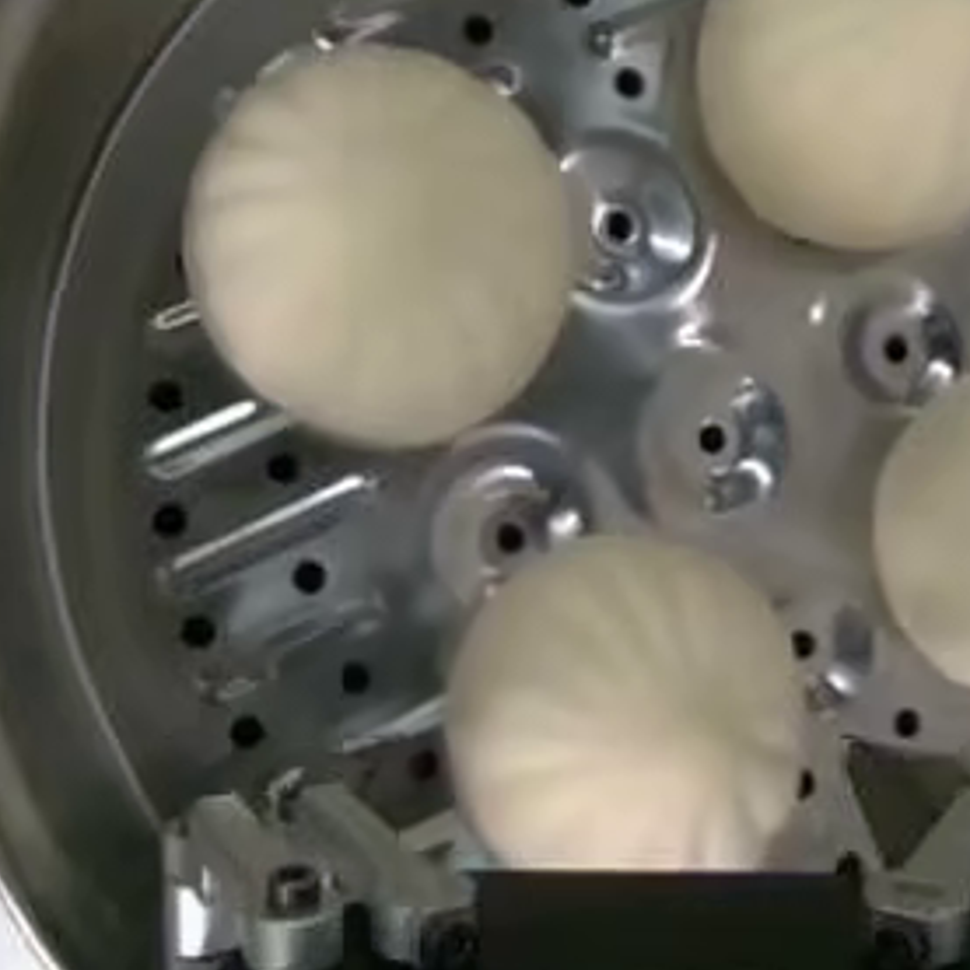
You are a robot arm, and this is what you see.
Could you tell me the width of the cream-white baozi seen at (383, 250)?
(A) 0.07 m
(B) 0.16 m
(A) 0.07 m

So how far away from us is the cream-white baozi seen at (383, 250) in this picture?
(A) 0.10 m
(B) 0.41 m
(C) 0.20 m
(C) 0.20 m

